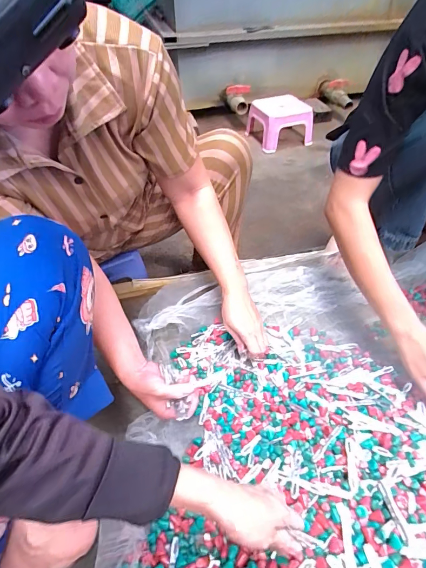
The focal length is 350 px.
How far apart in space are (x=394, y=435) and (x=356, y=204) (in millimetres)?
358

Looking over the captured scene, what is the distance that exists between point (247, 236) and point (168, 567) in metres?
0.933

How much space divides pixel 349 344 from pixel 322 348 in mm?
55

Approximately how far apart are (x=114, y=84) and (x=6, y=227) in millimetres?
242

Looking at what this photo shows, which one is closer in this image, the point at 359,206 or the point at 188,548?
the point at 188,548

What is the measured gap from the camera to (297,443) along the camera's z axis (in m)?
0.533

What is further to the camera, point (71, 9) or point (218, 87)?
point (218, 87)

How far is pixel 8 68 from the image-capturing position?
0.197m

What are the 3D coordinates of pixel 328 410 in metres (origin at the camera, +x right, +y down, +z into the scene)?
(0.189, 0.208, 0.573)

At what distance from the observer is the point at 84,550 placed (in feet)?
1.407

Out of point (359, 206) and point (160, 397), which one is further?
point (359, 206)

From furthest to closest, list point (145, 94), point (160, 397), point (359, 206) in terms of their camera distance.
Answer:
1. point (359, 206)
2. point (160, 397)
3. point (145, 94)

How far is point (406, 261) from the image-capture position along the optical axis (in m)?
0.754

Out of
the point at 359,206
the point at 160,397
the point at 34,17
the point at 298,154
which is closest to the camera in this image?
the point at 34,17

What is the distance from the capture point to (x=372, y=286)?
1.899ft

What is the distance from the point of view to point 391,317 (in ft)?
1.885

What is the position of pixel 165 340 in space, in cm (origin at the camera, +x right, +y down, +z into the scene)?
(-9.3, 11.1, 68.9)

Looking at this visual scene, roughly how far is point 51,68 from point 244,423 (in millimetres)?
536

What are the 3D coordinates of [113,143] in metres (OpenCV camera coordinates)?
(-0.144, -0.204, 0.509)

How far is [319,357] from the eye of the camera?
67.3cm

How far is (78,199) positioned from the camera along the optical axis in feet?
1.774

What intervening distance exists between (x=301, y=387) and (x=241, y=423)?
13.0 cm

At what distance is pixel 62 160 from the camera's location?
1.589 ft
